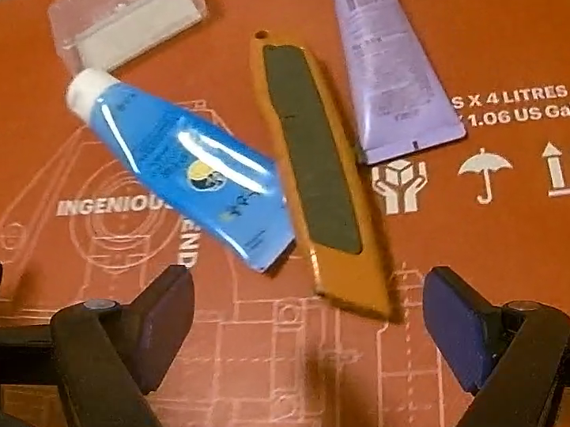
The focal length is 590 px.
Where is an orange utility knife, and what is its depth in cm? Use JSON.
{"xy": [317, 175], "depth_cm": 23.3}
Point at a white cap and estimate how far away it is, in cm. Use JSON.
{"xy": [89, 92], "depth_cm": 27.7}
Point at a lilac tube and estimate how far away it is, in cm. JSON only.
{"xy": [384, 56], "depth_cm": 26.4}
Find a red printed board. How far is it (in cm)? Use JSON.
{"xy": [546, 1], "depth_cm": 28.5}
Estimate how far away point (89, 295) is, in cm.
24.6
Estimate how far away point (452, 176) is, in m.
0.243
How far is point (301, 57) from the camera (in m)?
0.271
